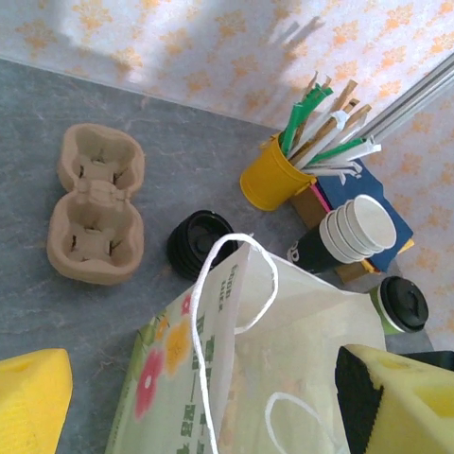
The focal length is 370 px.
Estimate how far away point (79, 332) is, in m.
0.433
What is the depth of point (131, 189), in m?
0.476
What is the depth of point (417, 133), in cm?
84.8
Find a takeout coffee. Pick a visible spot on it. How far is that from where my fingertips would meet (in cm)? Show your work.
Where the fingertips would meet: at (201, 365), depth: about 9.4 cm
Takeout coffee: at (400, 303), depth: about 54.6 cm
Forward = object depth - fingertip depth = 54.6 - 9.4 = 45.2 cm
Right of the fingertips: about 30.0 cm
Down from the fingertips: about 7.7 cm
Straight-line distance = sqrt(forward^2 + right^2 + down^2) = sqrt(45.2^2 + 30.0^2 + 7.7^2) = 54.8 cm
